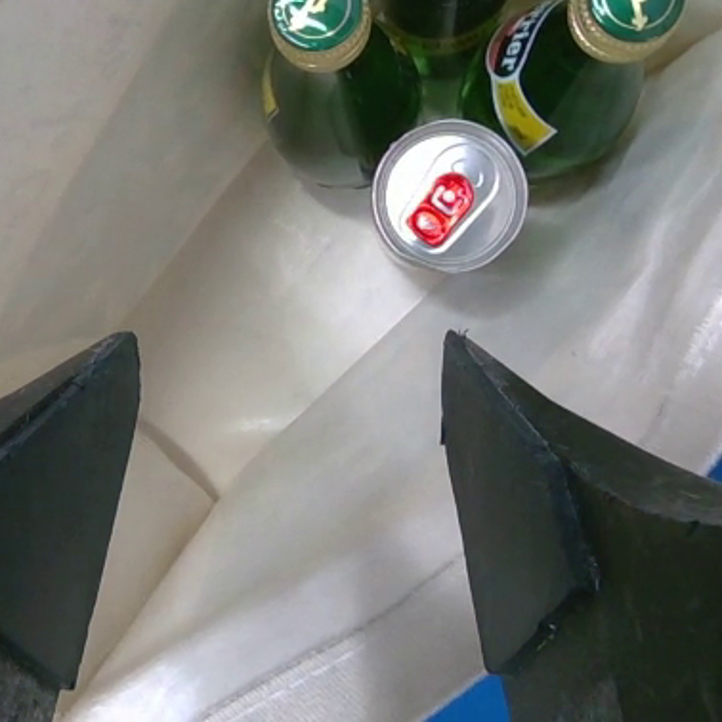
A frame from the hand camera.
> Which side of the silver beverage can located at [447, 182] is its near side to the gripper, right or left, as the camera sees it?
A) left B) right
A)
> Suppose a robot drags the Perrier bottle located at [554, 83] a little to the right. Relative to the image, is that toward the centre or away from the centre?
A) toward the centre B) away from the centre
B)
